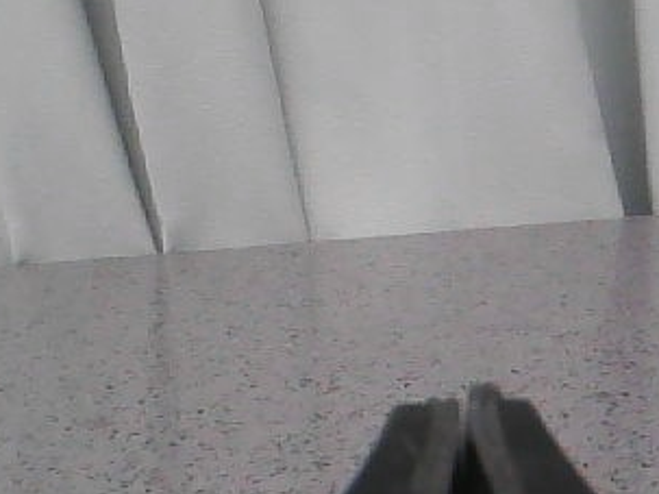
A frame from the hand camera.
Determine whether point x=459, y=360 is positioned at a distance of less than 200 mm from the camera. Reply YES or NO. NO.
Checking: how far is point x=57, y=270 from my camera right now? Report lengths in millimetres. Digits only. 642
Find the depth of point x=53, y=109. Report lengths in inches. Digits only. 25.1
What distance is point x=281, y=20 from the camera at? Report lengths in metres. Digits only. 0.626
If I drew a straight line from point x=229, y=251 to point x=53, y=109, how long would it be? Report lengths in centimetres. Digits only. 12.8
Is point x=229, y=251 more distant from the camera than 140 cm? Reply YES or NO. NO.
